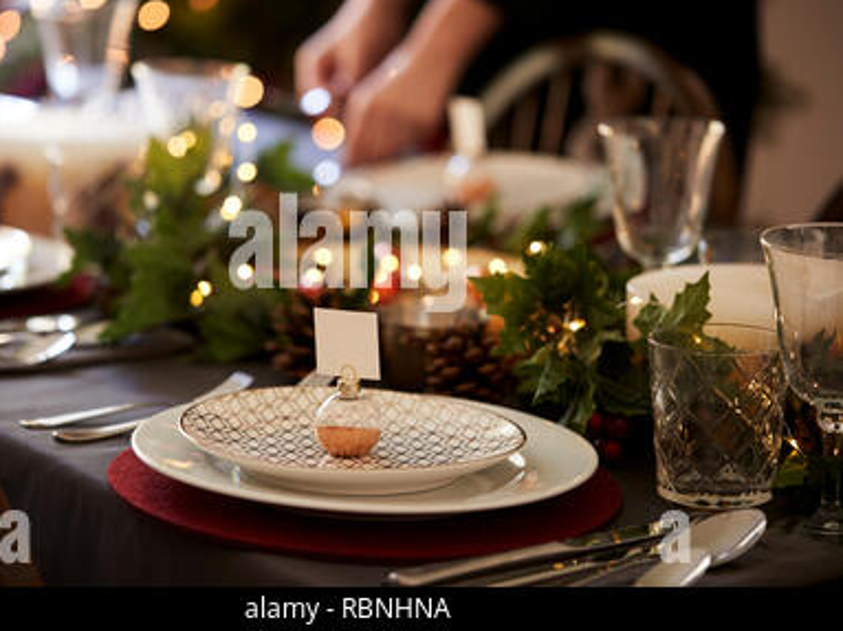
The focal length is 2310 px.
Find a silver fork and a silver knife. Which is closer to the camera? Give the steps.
Silver fork: pixel (133, 425), depth ≈ 146.2 cm
Silver knife: pixel (529, 555), depth ≈ 123.3 cm
Depths: 123.3 < 146.2
Answer: silver knife
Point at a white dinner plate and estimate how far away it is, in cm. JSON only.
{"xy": [458, 497], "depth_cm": 130.4}
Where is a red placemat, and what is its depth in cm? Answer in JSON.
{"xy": [364, 533], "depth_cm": 128.5}
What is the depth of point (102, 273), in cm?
188.8
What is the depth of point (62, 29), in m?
2.220
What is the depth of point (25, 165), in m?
2.196
